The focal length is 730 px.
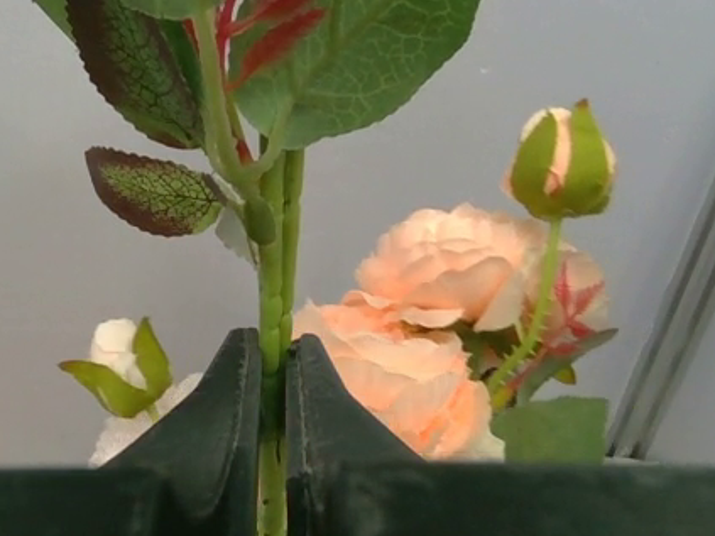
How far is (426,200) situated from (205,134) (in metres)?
0.508

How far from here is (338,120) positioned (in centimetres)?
10.7

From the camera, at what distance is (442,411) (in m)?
0.186

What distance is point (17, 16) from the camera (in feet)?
1.524

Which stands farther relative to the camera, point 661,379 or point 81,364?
point 661,379

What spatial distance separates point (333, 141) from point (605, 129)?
223mm

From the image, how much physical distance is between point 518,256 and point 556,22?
0.407 m

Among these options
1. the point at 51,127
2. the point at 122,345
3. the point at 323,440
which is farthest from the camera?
the point at 51,127

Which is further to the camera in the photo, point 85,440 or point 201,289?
point 85,440

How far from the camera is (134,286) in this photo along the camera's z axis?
58.2 cm

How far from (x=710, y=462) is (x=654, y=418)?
0.238 feet

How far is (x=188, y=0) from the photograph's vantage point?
0.288ft

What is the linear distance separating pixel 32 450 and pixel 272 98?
25.04 inches

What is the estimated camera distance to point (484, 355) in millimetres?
210

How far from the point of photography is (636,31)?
574 mm

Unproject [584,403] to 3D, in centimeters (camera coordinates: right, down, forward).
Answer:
(5.5, 3.3, 18.7)

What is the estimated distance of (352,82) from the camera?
104 mm

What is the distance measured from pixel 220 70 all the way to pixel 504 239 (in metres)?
0.127

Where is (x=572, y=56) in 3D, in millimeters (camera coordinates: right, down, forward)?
(162, -161, 572)

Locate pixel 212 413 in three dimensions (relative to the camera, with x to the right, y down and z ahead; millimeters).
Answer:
(-20, 19, 96)

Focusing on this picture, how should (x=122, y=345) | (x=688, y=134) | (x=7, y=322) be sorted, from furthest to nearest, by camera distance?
(x=688, y=134)
(x=7, y=322)
(x=122, y=345)

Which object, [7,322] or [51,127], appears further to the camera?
[7,322]

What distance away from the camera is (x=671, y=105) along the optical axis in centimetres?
61.1
